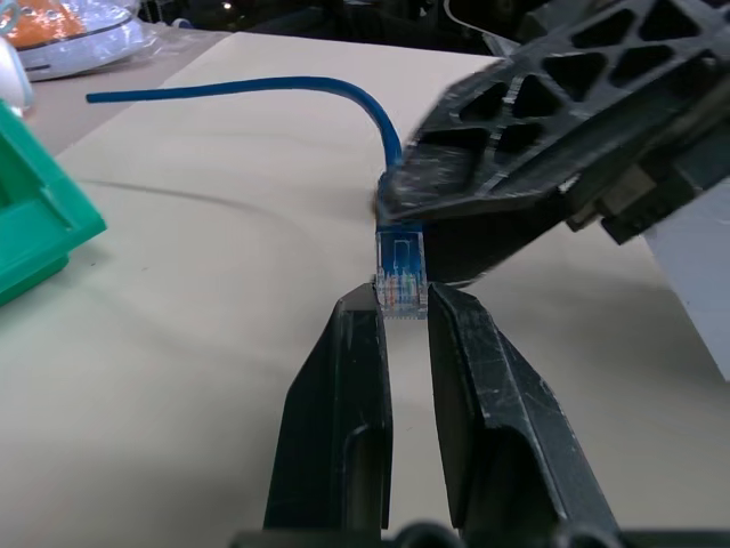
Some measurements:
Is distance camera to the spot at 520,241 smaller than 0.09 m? nope
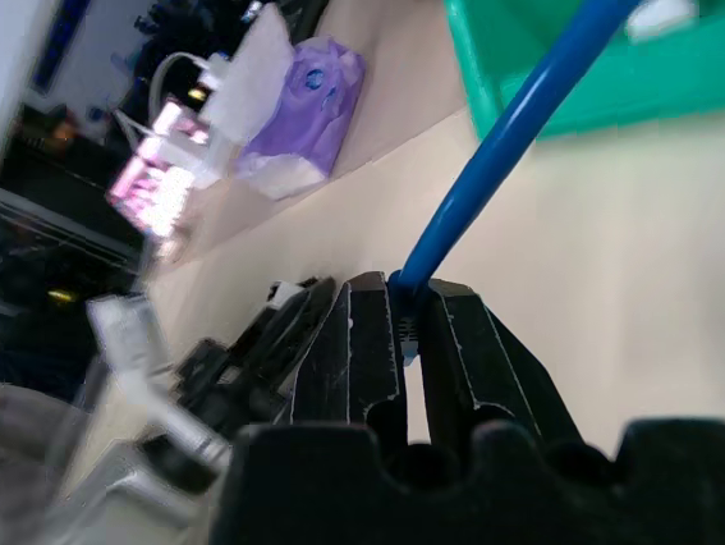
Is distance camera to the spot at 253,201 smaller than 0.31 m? nope
